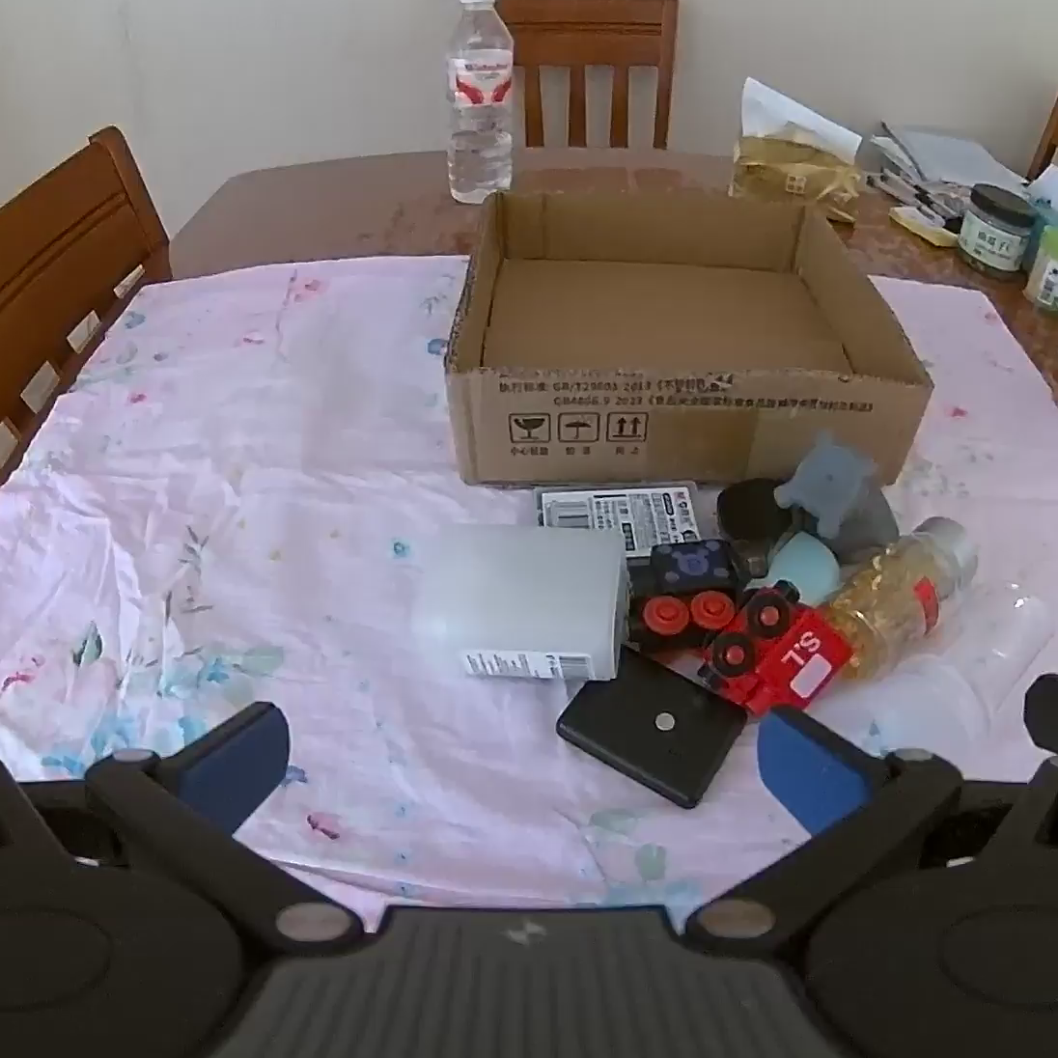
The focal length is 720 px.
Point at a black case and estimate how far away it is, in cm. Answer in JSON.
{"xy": [610, 720], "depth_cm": 28.9}
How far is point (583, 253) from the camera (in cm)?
52.6
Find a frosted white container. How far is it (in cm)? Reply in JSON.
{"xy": [530, 603], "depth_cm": 28.4}
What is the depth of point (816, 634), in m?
0.275
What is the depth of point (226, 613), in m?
0.334
